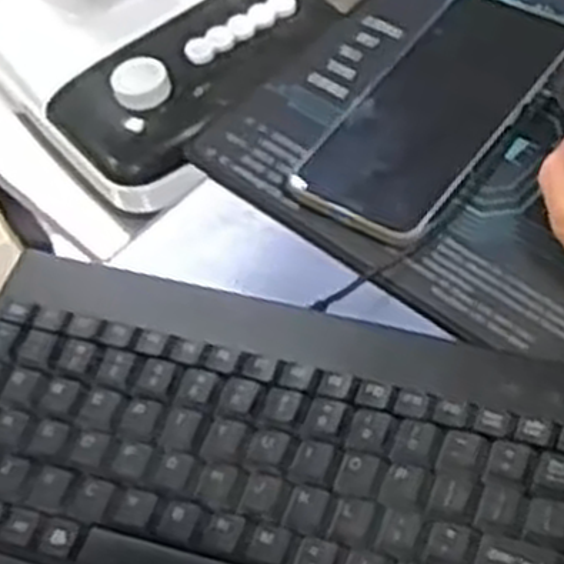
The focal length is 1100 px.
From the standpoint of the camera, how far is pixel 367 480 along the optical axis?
16.36 inches

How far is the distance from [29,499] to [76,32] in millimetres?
659

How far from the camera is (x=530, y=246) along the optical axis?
49.7cm

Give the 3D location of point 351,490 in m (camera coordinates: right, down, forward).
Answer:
(0.026, 0.079, 0.415)

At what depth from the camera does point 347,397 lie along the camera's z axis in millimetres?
436

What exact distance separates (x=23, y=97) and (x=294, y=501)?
0.70m

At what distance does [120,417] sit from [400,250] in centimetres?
14.6

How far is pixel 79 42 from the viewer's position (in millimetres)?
1023

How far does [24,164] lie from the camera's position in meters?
1.04

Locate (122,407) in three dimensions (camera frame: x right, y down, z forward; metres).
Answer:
(-0.064, 0.052, 0.458)

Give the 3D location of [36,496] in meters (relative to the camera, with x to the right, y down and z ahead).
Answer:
(-0.095, 0.084, 0.442)

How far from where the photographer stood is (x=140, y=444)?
0.45m

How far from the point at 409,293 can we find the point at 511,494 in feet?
0.40

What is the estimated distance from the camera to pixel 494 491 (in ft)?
1.32

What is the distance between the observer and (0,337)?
1.598 ft

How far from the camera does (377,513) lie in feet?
1.34

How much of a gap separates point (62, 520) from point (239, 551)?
0.245ft
